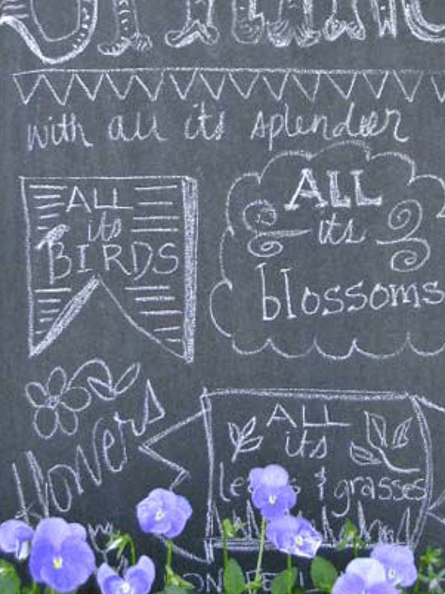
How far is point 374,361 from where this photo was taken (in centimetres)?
231

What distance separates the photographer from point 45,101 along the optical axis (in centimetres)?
224

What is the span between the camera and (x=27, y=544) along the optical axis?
2.09m

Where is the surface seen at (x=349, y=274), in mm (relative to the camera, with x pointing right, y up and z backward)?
(169, 31, -2297)

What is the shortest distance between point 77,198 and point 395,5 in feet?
1.60

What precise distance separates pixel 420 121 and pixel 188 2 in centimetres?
34

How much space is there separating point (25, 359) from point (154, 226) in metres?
0.24

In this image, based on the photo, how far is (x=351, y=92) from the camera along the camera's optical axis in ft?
7.42

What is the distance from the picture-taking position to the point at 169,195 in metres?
2.28

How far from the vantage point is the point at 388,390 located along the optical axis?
7.59 feet

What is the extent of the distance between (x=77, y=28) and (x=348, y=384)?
0.59 meters

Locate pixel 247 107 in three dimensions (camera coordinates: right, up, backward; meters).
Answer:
(0.03, 0.25, -2.26)

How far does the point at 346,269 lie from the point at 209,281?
0.18 meters

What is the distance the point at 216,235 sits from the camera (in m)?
2.29

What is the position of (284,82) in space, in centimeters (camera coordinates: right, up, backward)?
(8, 28, -226)

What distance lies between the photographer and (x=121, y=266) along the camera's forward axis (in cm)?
229

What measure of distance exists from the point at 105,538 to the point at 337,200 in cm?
55

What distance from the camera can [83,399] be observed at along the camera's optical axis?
230 centimetres
